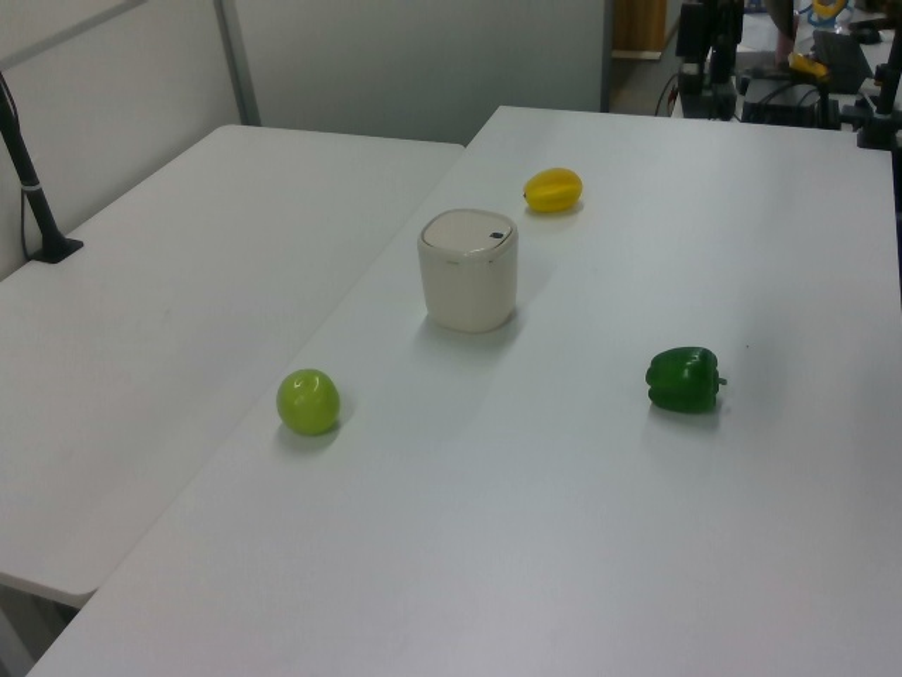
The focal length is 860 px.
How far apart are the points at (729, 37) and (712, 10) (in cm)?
7.5
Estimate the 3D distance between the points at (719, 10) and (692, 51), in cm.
6.7
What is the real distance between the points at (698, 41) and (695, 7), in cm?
3.7
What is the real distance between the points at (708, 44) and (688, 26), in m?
0.038
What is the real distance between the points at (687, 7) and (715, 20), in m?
0.049
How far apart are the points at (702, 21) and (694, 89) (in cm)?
7.7
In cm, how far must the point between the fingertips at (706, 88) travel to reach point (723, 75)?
4.4
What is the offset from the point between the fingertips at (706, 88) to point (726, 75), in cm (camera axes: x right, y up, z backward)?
3.2, 2.3, -2.3
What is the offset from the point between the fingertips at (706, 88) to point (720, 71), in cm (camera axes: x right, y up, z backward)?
2.5, 2.9, -2.5
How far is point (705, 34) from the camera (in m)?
1.009
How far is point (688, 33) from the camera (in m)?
0.975
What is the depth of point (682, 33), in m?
0.979
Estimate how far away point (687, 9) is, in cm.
97.0
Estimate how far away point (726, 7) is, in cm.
101.8
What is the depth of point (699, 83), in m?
1.012
